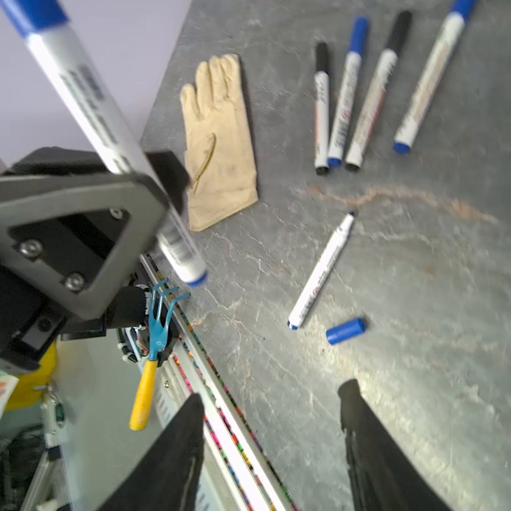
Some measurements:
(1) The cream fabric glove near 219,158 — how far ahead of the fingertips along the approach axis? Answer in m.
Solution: 0.353 metres
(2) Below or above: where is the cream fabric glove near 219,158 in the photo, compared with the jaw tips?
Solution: above
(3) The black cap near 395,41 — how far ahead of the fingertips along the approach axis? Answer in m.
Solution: 0.244 metres
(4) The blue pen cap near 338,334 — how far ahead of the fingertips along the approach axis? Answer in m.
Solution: 0.134 metres
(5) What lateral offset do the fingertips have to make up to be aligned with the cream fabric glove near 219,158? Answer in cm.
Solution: left: 7.3 centimetres
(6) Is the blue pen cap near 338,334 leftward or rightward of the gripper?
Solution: right
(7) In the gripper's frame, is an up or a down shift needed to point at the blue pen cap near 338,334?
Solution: down
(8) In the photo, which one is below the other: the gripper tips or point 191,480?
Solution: point 191,480
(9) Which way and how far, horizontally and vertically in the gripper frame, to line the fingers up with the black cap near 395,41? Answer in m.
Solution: right: 0.112 metres, then up: 0.125 metres
